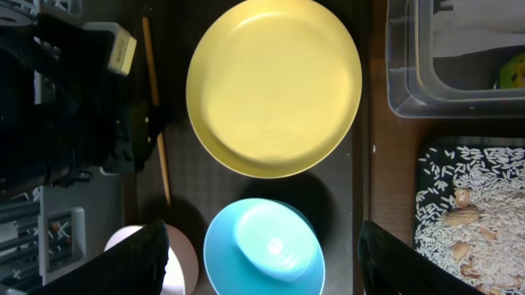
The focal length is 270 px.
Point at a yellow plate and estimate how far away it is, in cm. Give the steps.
Pixel: (274, 85)
Edges: (186, 88), (361, 88)
Span in the image = 361 - 186 = 175 px
Actual span ≈ 18.3 cm
Distance from the camera = focal length · actual span / span in the image = 270 · 18.3 / 175 = 28.2 cm
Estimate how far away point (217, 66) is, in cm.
29.9
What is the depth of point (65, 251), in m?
0.30
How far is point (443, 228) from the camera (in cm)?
23.4
